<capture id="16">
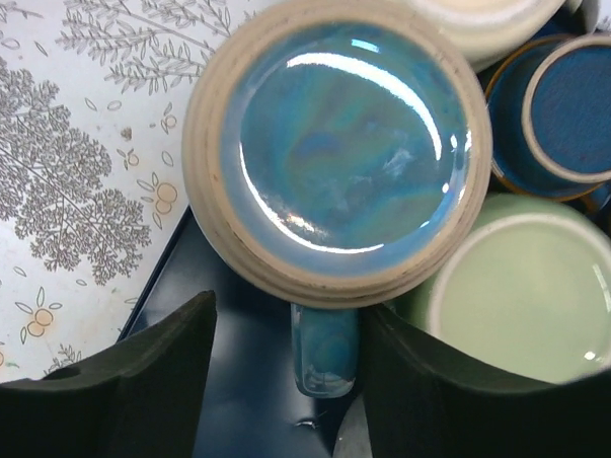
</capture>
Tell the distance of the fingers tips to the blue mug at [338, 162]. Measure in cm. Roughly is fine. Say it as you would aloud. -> Seven centimetres.
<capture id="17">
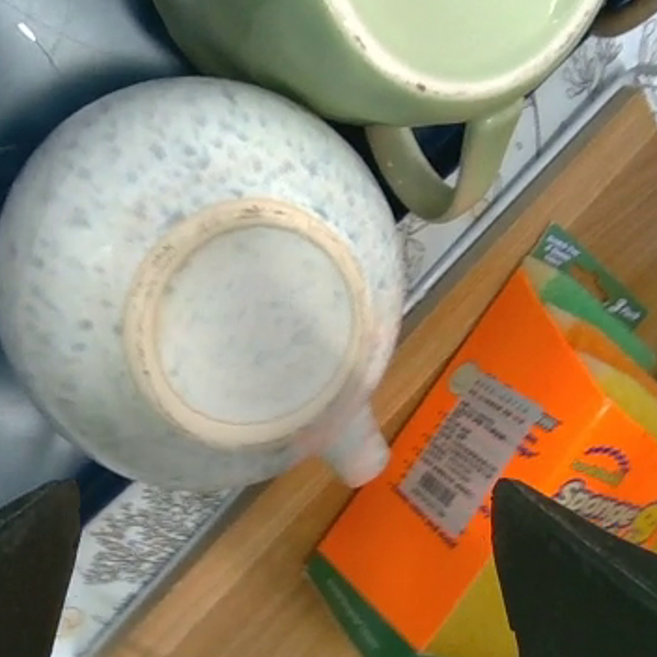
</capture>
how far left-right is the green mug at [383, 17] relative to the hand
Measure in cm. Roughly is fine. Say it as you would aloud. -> Right by two centimetres.
